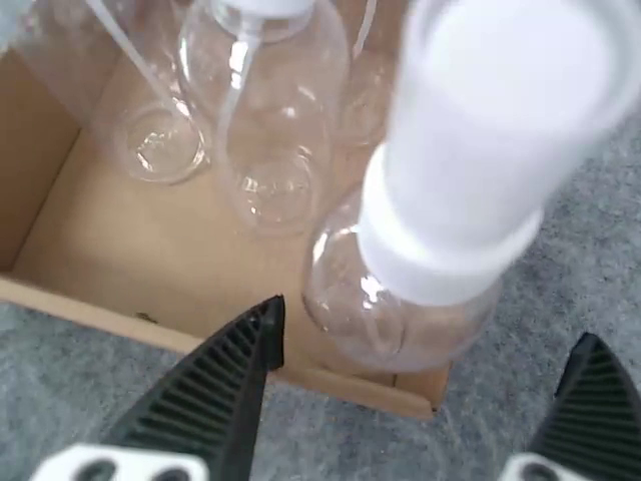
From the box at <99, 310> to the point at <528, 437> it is 15.6 centimetres.
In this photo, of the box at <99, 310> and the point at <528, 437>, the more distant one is the point at <528, 437>.
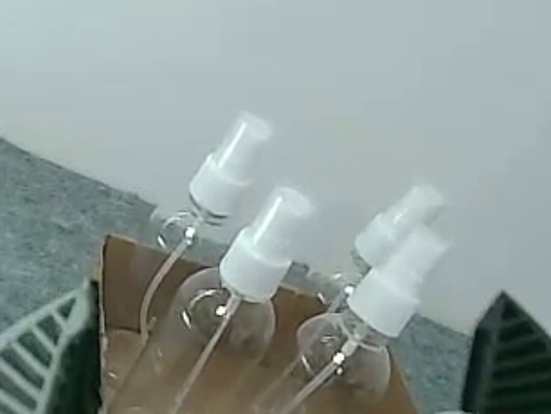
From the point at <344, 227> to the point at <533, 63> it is 15.7 centimetres.
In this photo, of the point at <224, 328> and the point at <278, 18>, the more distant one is the point at <278, 18>.
